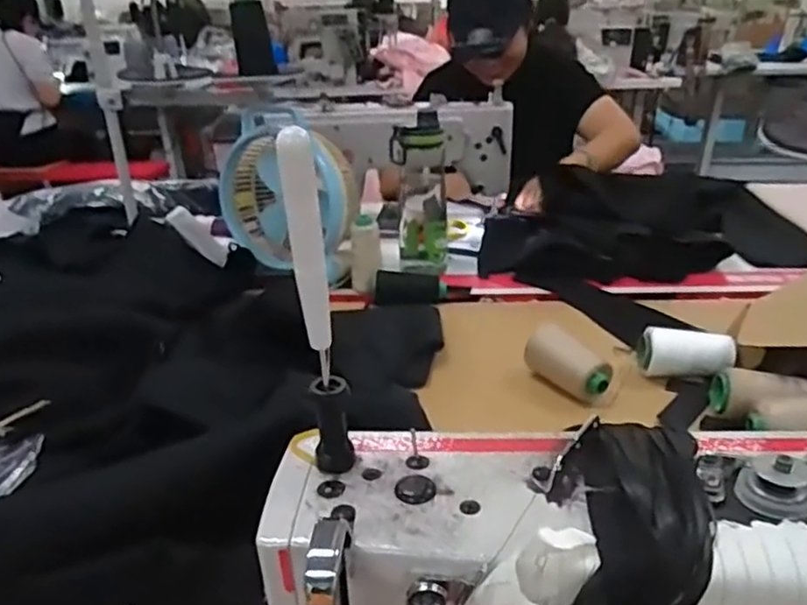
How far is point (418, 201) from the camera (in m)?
1.013
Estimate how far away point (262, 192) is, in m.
1.006
